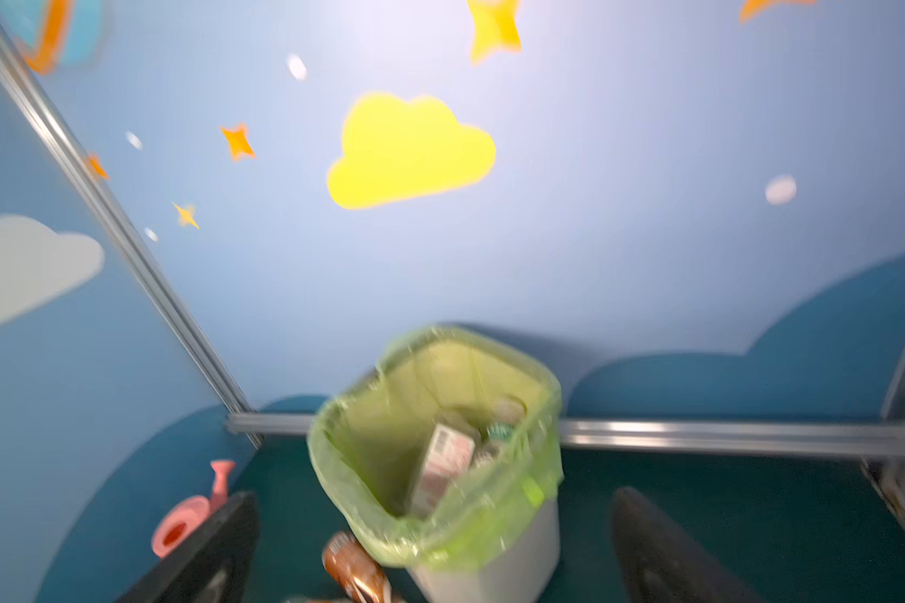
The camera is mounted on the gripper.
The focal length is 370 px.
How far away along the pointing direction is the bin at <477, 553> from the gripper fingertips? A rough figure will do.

Around 0.14 meters.

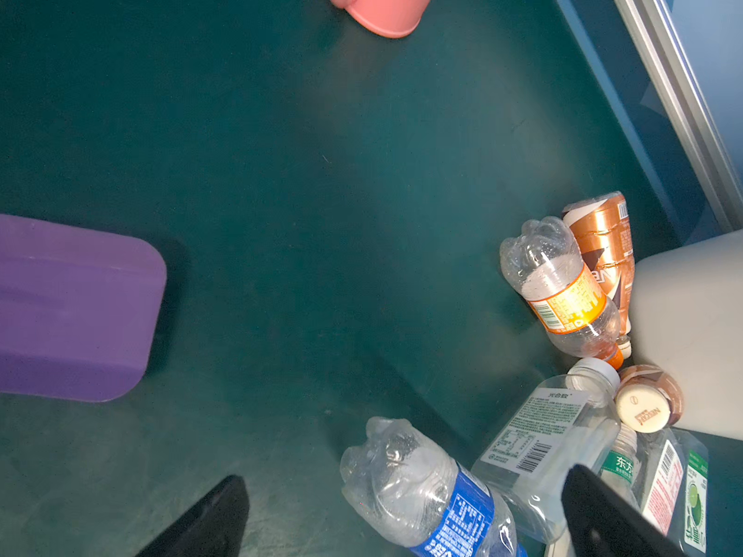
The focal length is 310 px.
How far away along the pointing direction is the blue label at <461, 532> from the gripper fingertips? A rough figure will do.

Around 0.04 meters.

